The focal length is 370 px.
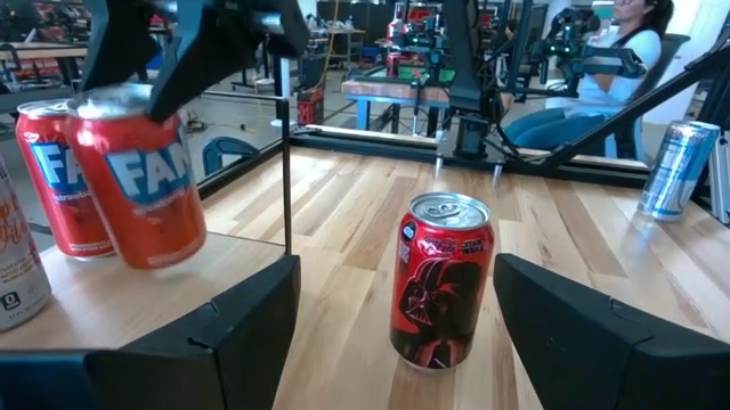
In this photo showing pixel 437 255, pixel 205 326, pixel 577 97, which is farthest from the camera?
pixel 577 97

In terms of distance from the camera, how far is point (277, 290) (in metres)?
0.084

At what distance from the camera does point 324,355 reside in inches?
11.32

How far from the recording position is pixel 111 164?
0.757 ft

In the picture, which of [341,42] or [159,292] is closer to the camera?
[159,292]

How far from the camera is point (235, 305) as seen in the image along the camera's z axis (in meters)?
0.072

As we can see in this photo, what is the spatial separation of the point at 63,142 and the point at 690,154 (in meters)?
0.680

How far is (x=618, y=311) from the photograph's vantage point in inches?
2.73

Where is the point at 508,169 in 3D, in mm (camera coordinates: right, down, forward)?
(261, -73, 684)

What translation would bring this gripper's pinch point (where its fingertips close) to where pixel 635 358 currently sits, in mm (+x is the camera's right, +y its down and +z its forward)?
(33, 5, -51)

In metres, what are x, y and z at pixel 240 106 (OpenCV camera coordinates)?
(-1.507, -1.207, 4.361)

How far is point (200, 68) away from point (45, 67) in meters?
3.832

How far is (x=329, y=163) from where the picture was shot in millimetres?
693

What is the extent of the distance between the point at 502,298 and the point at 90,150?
250 mm

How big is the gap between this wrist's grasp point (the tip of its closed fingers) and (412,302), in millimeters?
152

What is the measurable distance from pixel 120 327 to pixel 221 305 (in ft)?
0.745

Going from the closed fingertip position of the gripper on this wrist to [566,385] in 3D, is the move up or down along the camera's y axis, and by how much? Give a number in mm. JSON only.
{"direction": "down", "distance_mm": 17}

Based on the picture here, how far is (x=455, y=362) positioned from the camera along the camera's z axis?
271 millimetres

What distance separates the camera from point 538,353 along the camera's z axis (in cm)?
8.4

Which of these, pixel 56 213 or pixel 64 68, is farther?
pixel 64 68

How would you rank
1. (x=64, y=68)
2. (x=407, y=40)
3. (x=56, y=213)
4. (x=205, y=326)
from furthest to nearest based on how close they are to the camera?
(x=64, y=68) → (x=407, y=40) → (x=56, y=213) → (x=205, y=326)

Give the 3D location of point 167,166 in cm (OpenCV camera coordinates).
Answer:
(-13.8, -2.9, 25.4)

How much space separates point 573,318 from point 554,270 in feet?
1.229

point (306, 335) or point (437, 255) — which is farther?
point (306, 335)

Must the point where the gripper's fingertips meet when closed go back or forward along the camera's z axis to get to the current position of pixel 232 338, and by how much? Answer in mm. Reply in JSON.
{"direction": "back", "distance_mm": 46}

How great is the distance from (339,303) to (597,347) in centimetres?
29.2

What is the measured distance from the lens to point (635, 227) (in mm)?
507
